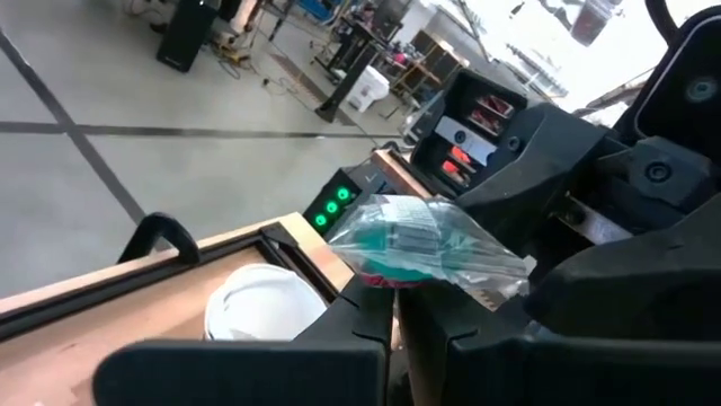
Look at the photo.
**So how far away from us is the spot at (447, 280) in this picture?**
0.3 feet

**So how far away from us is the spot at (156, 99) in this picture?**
7.8 feet

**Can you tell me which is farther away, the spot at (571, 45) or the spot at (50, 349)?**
the spot at (571, 45)

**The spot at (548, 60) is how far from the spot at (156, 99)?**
12.8 feet

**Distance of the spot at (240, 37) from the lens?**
13.6 feet

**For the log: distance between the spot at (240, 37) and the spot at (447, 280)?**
15.4 feet

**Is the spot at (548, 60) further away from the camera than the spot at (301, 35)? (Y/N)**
N

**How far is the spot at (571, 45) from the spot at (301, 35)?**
12.1 feet

